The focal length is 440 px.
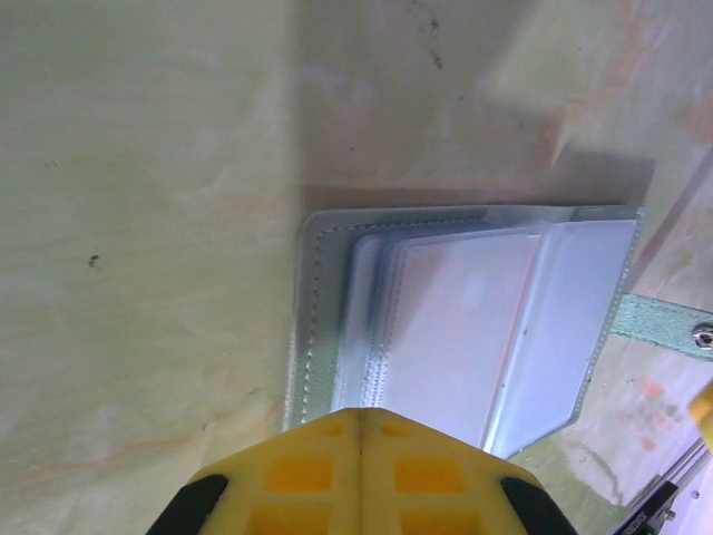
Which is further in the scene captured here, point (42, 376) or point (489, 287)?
point (489, 287)

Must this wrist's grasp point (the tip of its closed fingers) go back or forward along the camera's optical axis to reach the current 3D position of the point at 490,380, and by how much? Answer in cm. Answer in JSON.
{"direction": "forward", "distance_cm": 4.2}

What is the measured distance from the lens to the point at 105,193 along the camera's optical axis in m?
0.07

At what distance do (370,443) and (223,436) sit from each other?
0.128ft

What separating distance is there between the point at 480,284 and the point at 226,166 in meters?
0.07

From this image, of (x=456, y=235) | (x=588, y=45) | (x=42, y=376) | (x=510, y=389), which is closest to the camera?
(x=42, y=376)

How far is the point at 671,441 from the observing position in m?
0.41

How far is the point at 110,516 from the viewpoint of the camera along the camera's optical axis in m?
0.09

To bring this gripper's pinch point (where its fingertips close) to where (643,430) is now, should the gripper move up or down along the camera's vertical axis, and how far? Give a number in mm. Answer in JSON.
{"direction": "down", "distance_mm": 92}

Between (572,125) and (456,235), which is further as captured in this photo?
(572,125)

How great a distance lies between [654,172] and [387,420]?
0.17 metres

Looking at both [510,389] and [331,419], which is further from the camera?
[510,389]

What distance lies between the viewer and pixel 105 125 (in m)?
0.06

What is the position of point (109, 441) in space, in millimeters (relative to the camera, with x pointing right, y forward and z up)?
(-46, 81, -33)

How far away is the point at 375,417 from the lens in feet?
0.28

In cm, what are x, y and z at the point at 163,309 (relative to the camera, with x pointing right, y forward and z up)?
(-3.5, 7.8, -0.8)

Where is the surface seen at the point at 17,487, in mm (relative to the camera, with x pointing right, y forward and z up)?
(-58, 74, -37)

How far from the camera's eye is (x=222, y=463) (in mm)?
69

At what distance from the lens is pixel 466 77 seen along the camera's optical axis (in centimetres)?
10.2

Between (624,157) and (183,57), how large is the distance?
159 mm

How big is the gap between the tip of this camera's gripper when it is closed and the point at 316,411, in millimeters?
15

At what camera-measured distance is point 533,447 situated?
0.20 meters

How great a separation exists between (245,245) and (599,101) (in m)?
0.12

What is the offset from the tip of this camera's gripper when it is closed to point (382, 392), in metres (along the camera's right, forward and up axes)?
(0.005, 0.011, -0.001)

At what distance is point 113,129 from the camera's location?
0.212 feet

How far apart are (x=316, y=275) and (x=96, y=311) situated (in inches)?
1.60

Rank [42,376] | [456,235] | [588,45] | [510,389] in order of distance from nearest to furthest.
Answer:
[42,376]
[456,235]
[588,45]
[510,389]
